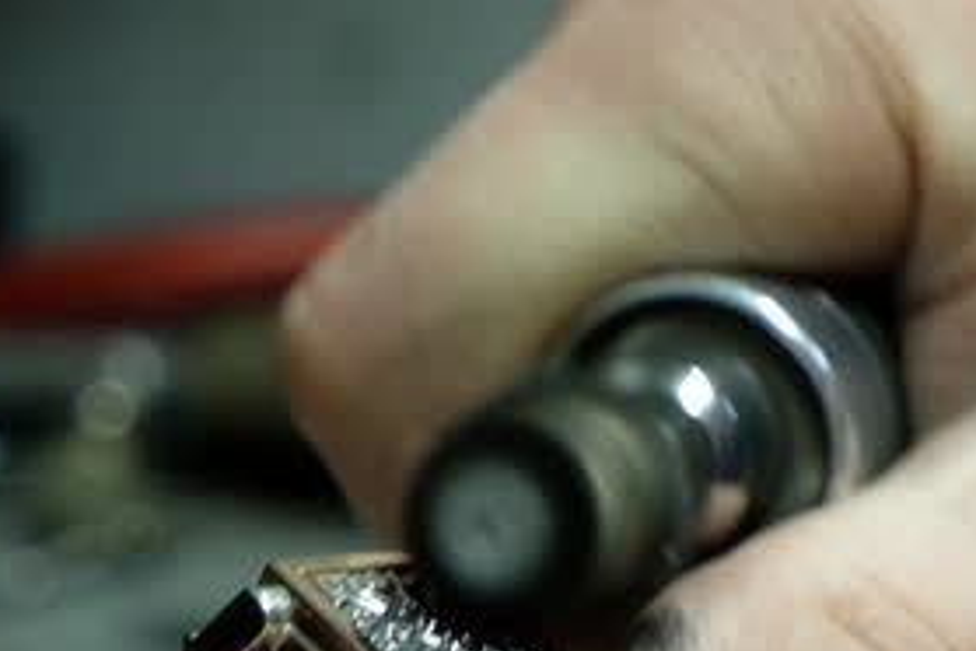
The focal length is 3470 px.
- true width of the rotary tool seen at [655, 442] (centimetres): 2
- estimated depth of the rotary tool seen at [655, 442] (centimetres): 25
